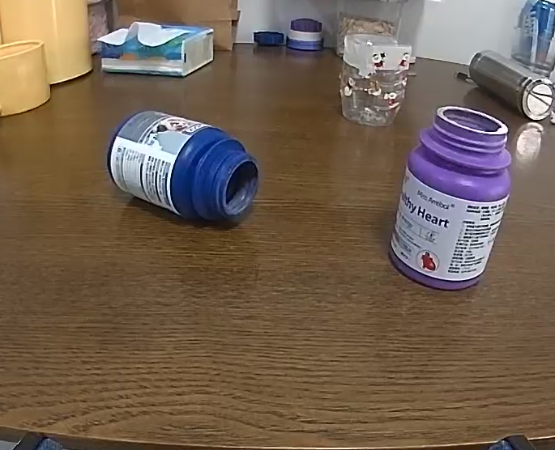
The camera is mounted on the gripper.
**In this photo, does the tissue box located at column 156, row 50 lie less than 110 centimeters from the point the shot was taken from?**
Yes.

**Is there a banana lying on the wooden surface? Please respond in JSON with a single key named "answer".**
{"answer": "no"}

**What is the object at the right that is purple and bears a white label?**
An open plastic bottle

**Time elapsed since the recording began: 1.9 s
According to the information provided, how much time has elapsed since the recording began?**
1.9 s

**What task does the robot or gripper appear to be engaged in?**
It appears to be about to handle the open containers on the table.

